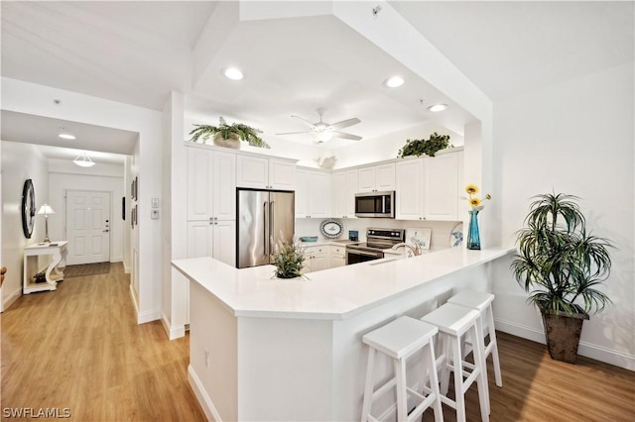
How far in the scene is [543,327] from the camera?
2.83 m

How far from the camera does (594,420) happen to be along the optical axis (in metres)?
1.77

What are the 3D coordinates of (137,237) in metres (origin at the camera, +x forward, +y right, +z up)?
(3.54, -2.43, -0.35)

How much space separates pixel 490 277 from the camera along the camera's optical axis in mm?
3148

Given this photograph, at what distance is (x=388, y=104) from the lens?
11.0 ft

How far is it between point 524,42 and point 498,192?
5.32ft

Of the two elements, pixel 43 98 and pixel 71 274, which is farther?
pixel 71 274

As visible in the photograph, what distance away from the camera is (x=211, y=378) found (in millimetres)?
1705

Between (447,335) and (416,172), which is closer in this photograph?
(447,335)

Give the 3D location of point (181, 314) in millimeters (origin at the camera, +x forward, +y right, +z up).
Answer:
(2984, -1549, -1177)

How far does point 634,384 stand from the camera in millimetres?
2145

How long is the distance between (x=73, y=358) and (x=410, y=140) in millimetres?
4861

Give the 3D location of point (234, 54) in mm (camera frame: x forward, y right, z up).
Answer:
(1760, -555, 1046)

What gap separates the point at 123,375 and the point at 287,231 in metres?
2.42

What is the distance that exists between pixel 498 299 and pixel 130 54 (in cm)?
453

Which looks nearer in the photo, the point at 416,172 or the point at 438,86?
the point at 438,86

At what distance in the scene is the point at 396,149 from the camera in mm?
4445

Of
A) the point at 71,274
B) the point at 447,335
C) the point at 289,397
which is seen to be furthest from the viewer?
the point at 71,274

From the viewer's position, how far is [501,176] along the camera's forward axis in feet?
10.2

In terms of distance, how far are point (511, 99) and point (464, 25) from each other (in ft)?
5.38

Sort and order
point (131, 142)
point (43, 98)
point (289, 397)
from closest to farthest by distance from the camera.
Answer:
1. point (289, 397)
2. point (43, 98)
3. point (131, 142)

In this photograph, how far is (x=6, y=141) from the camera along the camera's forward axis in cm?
378

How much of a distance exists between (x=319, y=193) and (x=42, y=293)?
5017 mm
